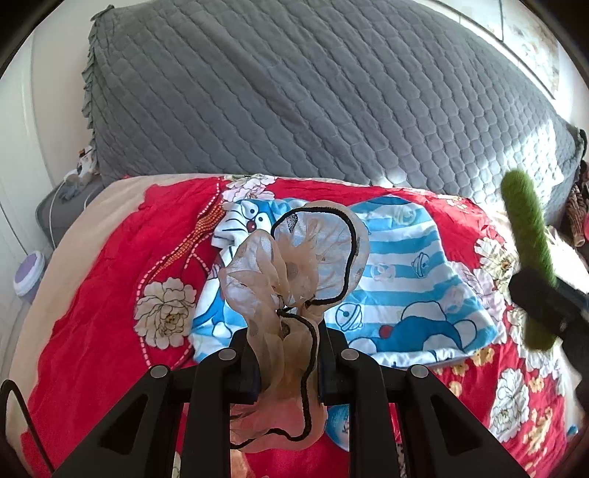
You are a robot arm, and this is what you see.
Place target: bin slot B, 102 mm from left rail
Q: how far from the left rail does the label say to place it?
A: 102 mm
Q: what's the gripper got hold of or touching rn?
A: It's touching a sheer beige piece of fabric with black trim.
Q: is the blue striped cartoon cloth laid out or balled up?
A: laid out, a bit rumpled
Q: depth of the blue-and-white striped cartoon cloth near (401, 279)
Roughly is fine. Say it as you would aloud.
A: Three hundred two millimetres
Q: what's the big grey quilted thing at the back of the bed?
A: a headboard
